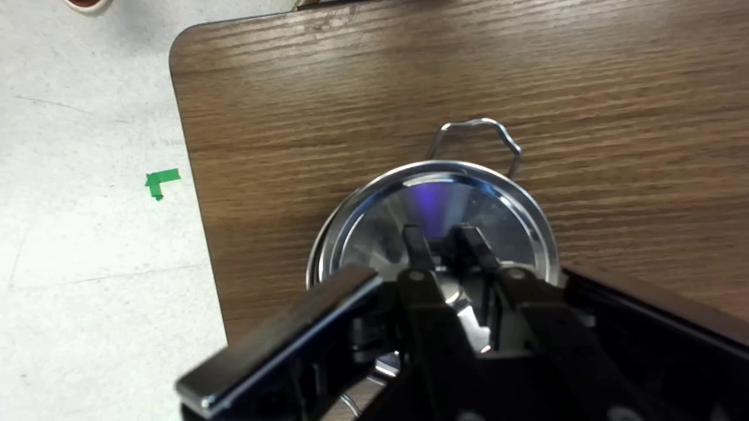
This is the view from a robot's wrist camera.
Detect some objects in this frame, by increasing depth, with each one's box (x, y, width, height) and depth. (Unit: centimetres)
1. silver metal pot: [307, 118, 253, 262]; 17.8 cm
2. green tape: [145, 168, 36, 33]; 96.7 cm

